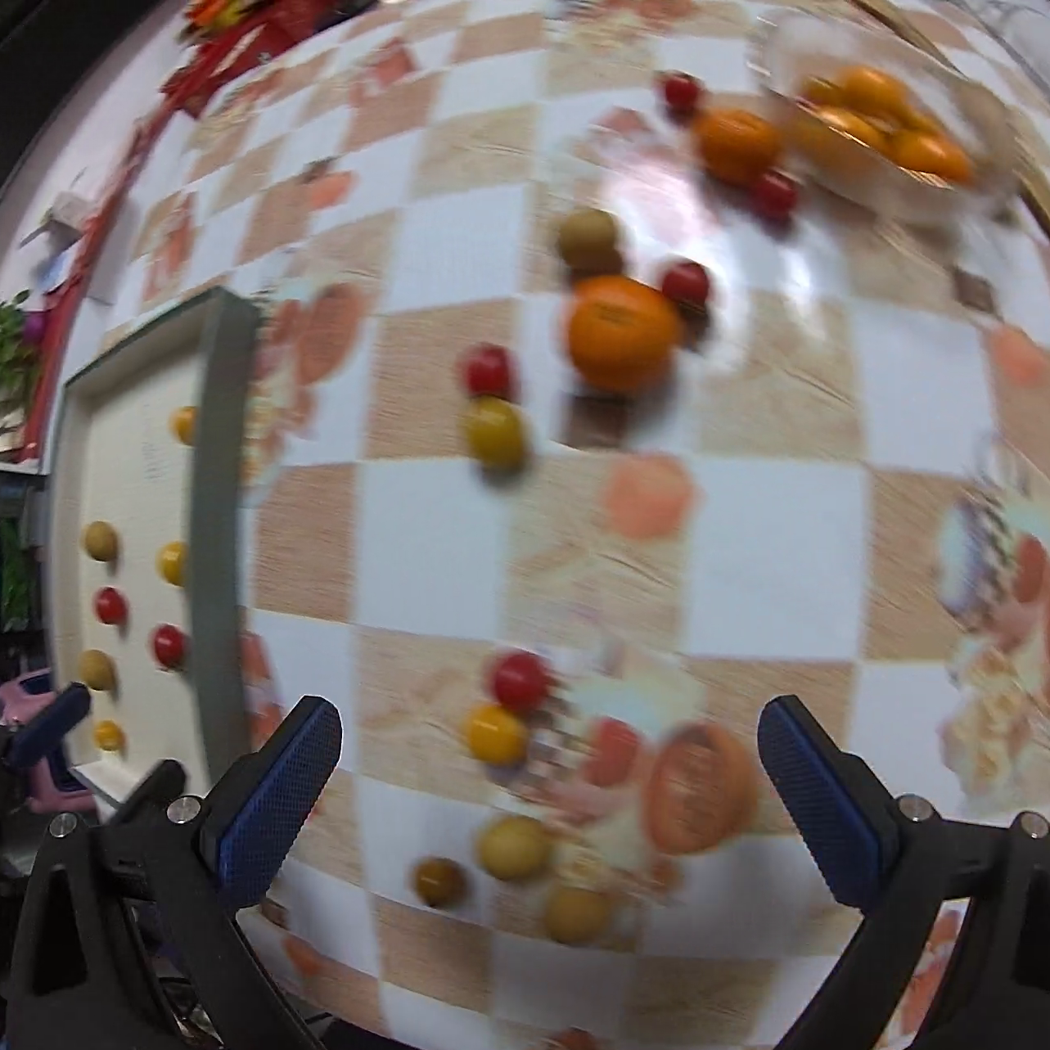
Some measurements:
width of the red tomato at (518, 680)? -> 2.1 cm
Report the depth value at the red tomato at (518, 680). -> 15.6 cm
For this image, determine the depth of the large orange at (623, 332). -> 13.8 cm
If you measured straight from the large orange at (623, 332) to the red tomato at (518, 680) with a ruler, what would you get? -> 11.2 cm
